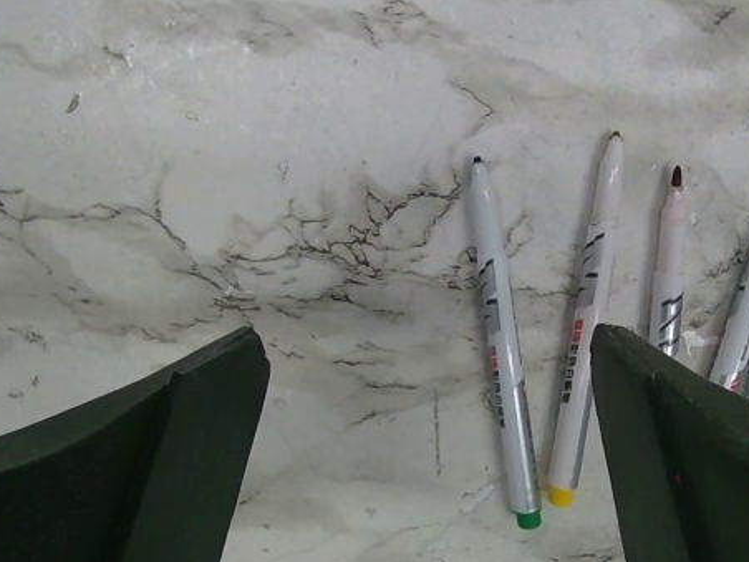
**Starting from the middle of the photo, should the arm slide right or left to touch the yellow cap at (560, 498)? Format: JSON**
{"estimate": "right"}

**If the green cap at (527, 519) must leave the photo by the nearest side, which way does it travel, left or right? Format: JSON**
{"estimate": "right"}

